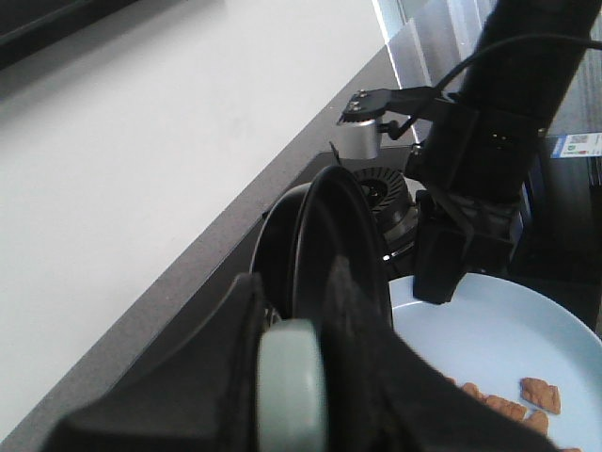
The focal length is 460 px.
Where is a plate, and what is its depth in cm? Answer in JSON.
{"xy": [500, 333], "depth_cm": 31.9}
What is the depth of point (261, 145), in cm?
79.6
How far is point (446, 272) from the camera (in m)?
0.318
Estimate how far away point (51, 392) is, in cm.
54.2
